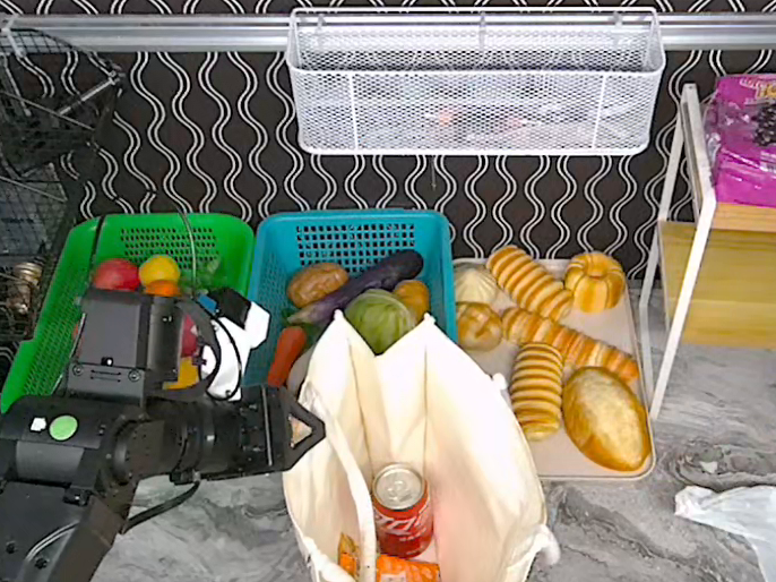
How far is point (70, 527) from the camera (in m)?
0.458
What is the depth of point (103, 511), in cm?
48.1
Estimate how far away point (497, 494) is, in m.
0.789
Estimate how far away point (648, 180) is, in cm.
114.6
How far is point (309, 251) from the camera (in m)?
1.194
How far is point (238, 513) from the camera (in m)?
0.994
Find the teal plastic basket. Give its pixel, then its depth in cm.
(284, 241), 117.3 cm
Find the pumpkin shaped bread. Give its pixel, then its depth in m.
(596, 282), 1.172 m
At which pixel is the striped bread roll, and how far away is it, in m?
(537, 373), 1.090 m
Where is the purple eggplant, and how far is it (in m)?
(403, 265), 1.175 m
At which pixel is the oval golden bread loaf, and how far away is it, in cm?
(603, 413), 102.0 cm
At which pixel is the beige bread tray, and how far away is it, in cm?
(561, 334), 112.8 cm
